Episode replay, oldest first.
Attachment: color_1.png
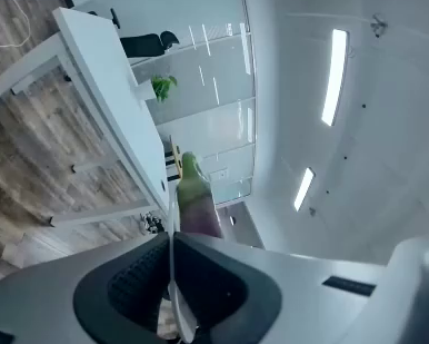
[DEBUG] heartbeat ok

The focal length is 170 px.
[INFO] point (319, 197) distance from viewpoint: 350cm
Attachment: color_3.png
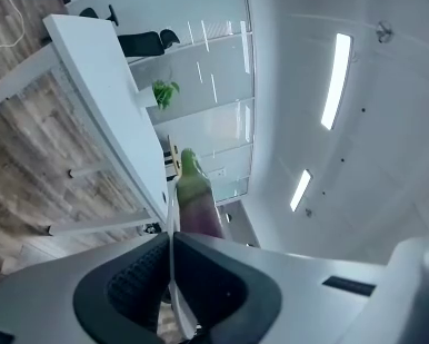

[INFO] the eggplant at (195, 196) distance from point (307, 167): 409cm
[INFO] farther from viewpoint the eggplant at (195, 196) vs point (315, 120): point (315, 120)
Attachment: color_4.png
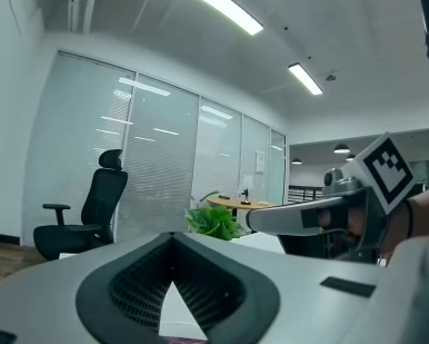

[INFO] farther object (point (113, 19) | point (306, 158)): point (306, 158)
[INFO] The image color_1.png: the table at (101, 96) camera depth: 34cm
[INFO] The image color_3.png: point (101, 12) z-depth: 120cm
